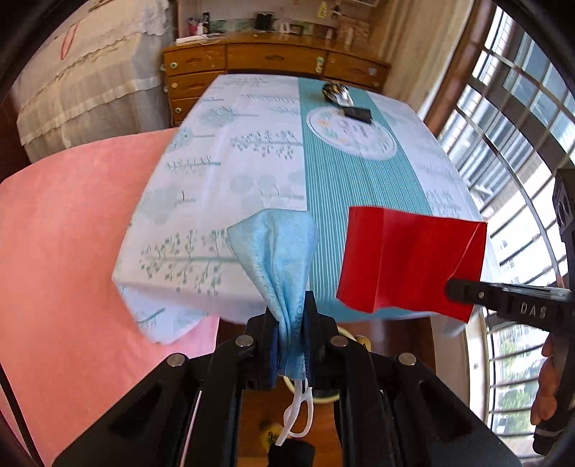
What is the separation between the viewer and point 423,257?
0.519ft

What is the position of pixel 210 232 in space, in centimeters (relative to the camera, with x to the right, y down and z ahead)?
(-9.1, -1.3, 25.6)

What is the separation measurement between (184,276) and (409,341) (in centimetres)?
102.4

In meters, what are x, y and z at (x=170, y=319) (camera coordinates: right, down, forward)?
(-0.175, 0.117, 0.288)

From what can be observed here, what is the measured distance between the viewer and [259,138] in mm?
358

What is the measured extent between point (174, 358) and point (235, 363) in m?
0.02

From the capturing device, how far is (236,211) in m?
0.28

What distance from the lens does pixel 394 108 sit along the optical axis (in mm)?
537

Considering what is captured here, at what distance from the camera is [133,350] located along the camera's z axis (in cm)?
27.9

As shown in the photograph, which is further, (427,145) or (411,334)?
(411,334)

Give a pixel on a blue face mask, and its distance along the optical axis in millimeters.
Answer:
(279, 259), 109 millimeters

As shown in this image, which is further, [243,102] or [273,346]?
[243,102]

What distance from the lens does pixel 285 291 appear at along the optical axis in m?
0.10

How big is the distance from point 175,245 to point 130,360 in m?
0.24

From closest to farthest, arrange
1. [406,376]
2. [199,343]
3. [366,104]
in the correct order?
1. [406,376]
2. [199,343]
3. [366,104]

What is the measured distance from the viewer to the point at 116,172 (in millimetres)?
459

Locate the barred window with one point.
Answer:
(510, 151)

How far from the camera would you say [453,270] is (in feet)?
0.47

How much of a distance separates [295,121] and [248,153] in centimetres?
14.8
